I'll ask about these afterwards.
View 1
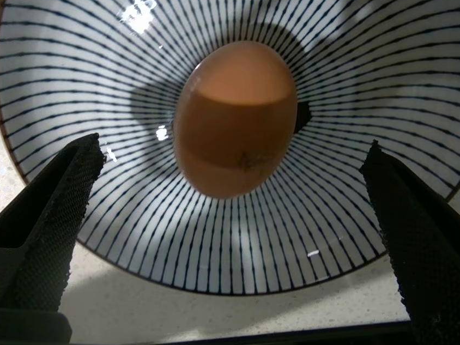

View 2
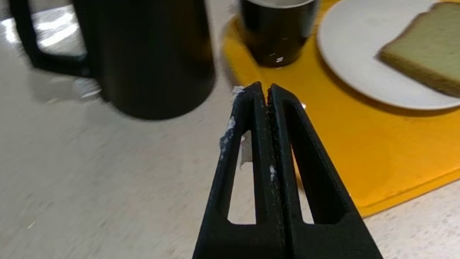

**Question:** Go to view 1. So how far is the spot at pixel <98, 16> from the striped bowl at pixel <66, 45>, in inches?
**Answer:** ~0.7 inches

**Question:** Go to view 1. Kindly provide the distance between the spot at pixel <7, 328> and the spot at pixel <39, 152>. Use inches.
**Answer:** ~4.2 inches

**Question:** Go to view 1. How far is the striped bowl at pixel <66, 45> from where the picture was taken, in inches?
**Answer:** ~5.3 inches

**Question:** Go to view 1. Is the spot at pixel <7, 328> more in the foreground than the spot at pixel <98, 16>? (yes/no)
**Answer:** yes

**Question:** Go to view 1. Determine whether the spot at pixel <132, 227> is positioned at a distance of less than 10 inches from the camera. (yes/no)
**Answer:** yes

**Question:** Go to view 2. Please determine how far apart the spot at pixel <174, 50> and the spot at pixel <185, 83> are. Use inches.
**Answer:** ~1.8 inches

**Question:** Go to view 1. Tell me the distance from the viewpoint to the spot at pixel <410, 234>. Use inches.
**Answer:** ~3.8 inches

